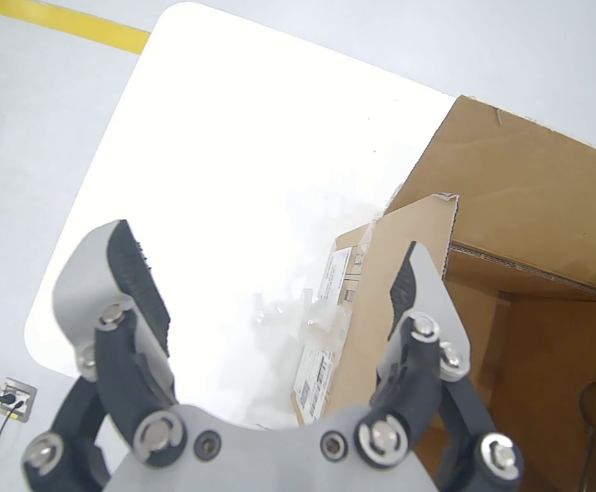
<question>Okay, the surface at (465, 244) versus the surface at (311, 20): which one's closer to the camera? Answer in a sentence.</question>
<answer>The surface at (465, 244) and the surface at (311, 20) differ in depth, and the closer of them is the surface at (465, 244).</answer>
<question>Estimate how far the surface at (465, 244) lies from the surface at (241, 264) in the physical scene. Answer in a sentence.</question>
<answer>A straight line from the surface at (241, 264) to the surface at (465, 244) would be 276 mm long.</answer>
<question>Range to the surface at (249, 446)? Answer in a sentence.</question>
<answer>The range from the camera to the surface at (249, 446) is 60 mm.</answer>
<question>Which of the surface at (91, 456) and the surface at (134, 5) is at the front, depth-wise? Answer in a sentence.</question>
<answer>Between the surface at (91, 456) and the surface at (134, 5), the one that comes first in depth is the surface at (91, 456).</answer>
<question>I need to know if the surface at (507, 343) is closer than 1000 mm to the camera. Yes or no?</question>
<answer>yes</answer>
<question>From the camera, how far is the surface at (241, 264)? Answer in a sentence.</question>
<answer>Measured from the camera, the surface at (241, 264) is 425 mm away.</answer>
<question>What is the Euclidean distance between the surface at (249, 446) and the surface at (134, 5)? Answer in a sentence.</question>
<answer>The actual distance between the surface at (249, 446) and the surface at (134, 5) is close to 668 mm.</answer>
